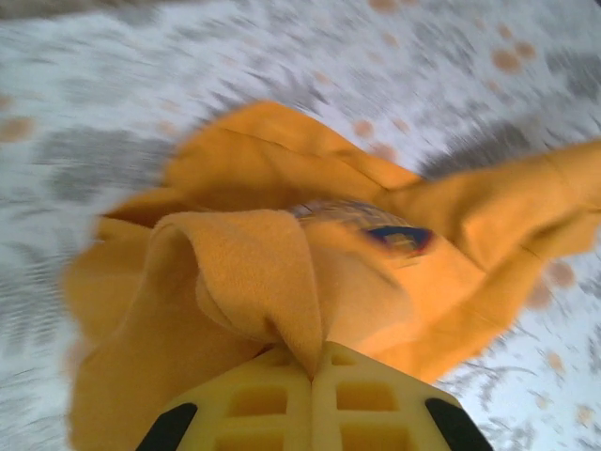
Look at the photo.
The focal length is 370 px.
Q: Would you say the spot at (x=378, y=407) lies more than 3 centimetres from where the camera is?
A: yes
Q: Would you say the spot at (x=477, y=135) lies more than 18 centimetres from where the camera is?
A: yes
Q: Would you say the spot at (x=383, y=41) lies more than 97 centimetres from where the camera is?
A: no
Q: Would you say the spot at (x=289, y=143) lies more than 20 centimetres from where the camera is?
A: yes
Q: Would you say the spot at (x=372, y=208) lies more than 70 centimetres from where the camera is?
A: no
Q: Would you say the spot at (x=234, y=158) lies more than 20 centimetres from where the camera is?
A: yes
